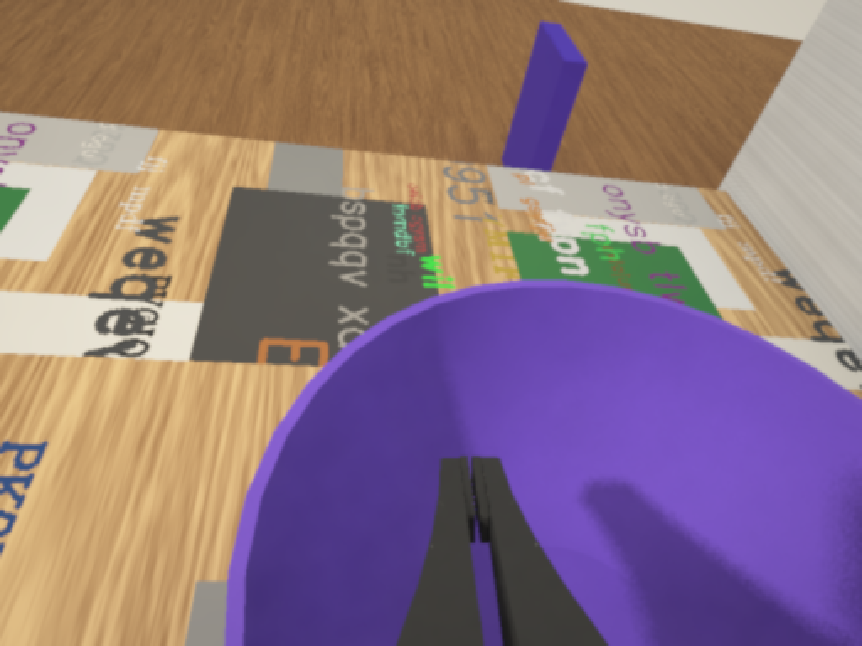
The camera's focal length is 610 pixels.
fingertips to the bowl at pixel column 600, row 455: 84 mm.
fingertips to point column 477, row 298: 56 mm.
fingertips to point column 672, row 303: 91 mm.
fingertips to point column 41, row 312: 190 mm.
